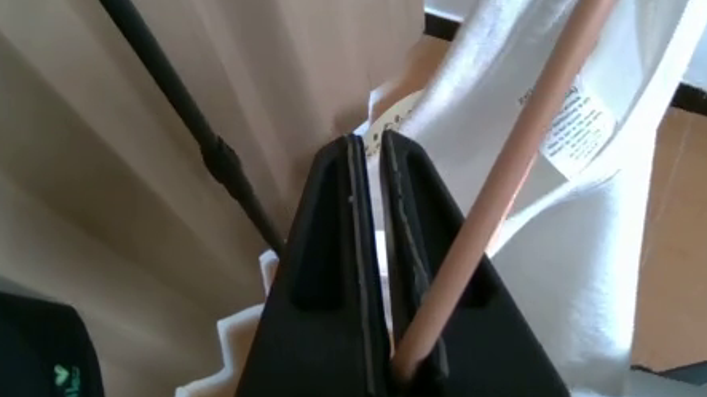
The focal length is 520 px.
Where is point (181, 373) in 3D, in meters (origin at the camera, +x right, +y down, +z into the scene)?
(-0.376, 0.382, 1.121)

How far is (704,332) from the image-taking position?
1.11 m

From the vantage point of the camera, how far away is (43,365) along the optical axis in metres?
0.58

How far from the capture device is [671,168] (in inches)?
51.53

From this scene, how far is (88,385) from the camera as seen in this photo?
2.119 ft

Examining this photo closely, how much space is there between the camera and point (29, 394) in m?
0.54

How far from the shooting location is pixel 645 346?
1.11m

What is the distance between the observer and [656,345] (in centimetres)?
111.0

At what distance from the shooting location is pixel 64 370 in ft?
1.99

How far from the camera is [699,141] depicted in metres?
1.34
